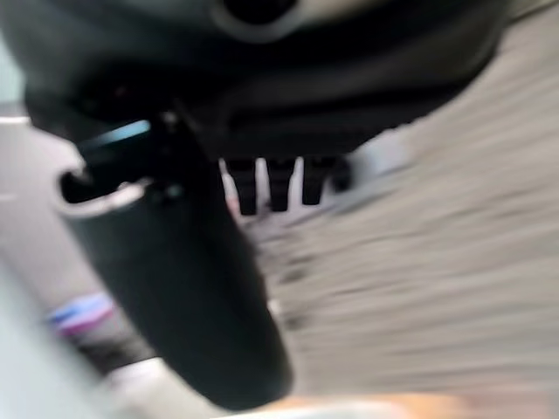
farther from lens, pixel <98, 126> or pixel <229, 208>:
pixel <229, 208>
nearer the camera, pixel <316, 177> or pixel <184, 103>:
pixel <184, 103>
line length pixel <268, 177> to pixel <141, 180>:
8.2cm
pixel <141, 180> distance to camera:
6.9cm
sensor-to-pixel <254, 172> distance:
13.2cm
3D distance between pixel <254, 172> and pixel <98, 126>:
7.6cm
line length pixel <184, 103> to pixel <316, 177>:
8.7cm
pixel <268, 177> z-depth:
14.4cm
